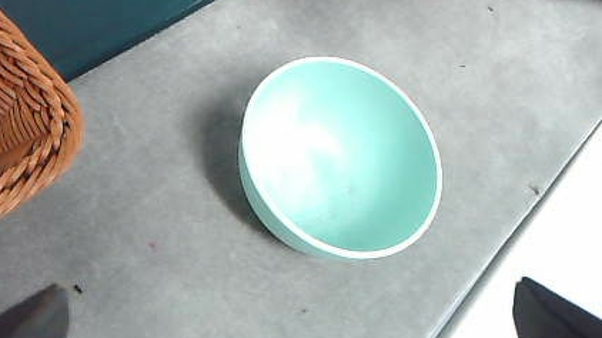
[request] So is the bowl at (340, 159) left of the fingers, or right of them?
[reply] Right.
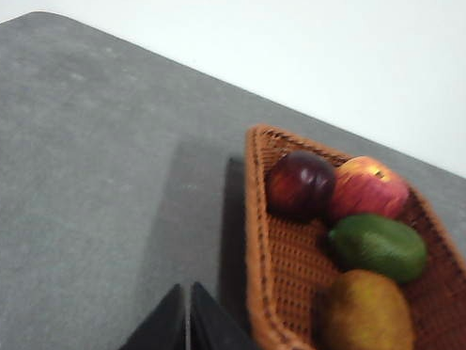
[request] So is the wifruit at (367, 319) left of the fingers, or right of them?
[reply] Right.
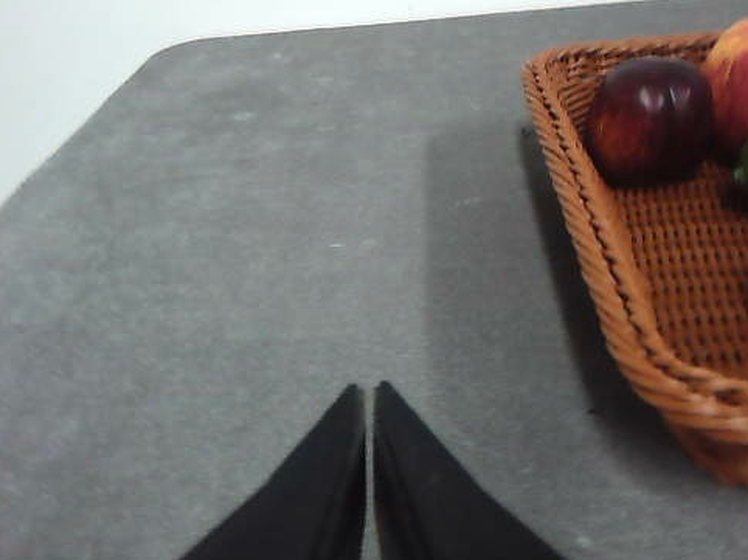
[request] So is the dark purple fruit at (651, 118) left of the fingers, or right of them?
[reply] Right.
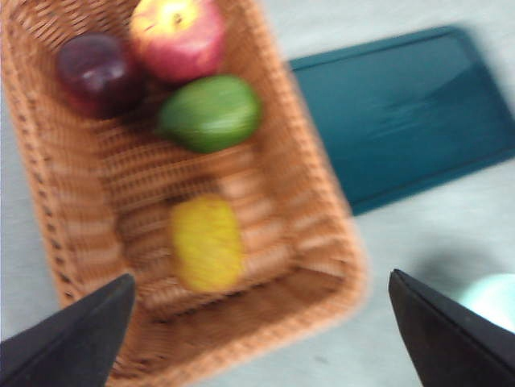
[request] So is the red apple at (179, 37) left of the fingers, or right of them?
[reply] Left.
